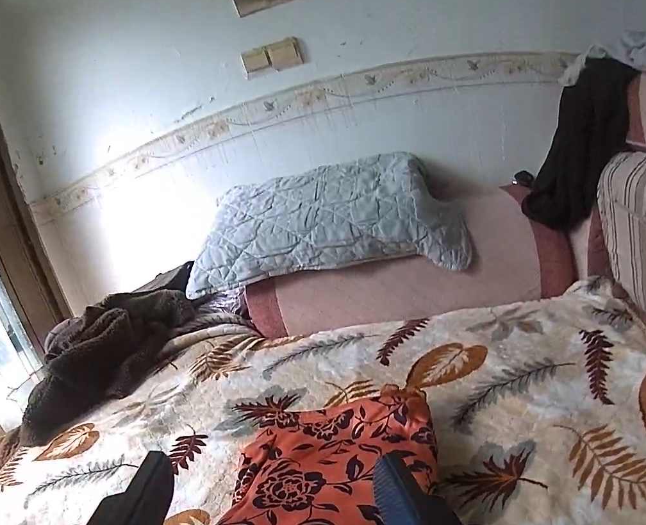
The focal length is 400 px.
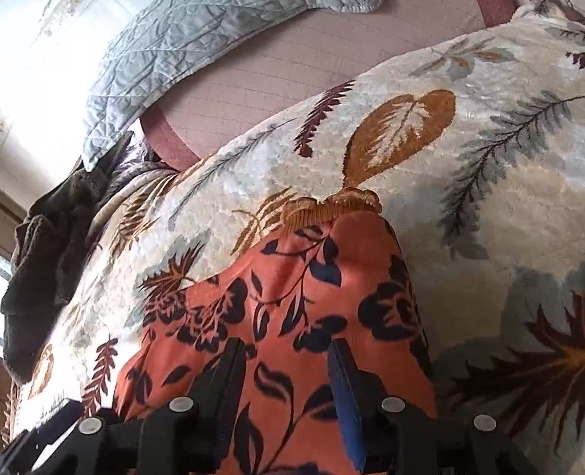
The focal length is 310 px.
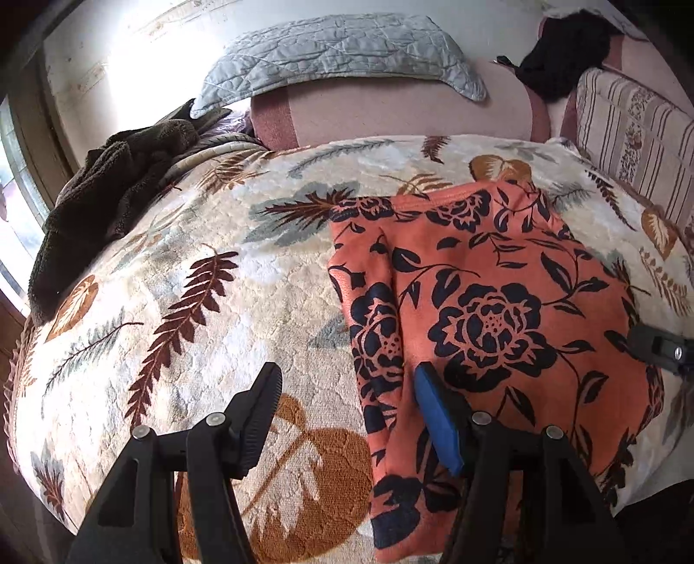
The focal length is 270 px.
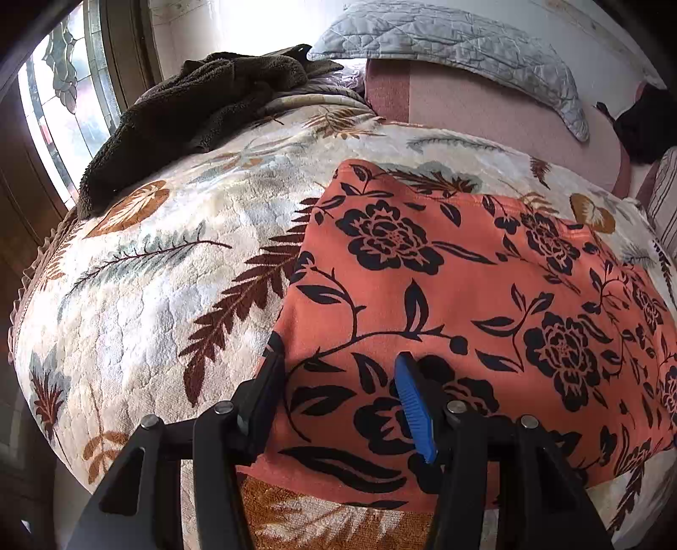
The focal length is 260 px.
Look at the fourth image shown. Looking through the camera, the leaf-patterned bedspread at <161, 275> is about 7.5 inches away.
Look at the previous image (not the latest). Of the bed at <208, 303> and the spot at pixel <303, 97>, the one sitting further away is the spot at pixel <303, 97>.
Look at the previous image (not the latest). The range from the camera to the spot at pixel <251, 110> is 19.8 inches.
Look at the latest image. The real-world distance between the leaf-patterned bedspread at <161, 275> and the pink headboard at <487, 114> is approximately 25.3 inches.
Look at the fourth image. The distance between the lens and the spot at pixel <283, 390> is 4.3 inches.
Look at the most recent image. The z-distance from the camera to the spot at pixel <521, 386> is 4.2 inches.
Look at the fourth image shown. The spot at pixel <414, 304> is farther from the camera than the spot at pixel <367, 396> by 1.2 inches.
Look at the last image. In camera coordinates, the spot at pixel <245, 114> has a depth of 15.4 inches.
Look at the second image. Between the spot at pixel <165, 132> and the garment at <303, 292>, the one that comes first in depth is the garment at <303, 292>.
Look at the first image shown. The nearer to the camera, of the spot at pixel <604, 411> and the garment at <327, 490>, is the garment at <327, 490>.
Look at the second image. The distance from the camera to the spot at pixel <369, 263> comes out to 6.3 inches.
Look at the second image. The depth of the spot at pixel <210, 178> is 18.7 inches.
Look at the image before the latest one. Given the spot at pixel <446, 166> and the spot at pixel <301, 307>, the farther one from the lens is the spot at pixel <446, 166>.
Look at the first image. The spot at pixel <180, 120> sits 45.3 inches from the camera.
